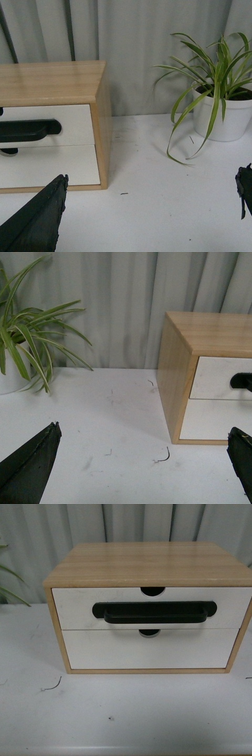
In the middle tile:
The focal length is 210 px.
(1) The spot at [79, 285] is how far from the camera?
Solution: approximately 55.7 cm
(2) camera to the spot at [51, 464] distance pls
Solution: approximately 9.2 cm
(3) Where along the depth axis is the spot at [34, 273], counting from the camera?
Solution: approximately 54.1 cm
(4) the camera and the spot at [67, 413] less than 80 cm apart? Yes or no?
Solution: yes
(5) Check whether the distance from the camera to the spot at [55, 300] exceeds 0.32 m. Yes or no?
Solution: yes
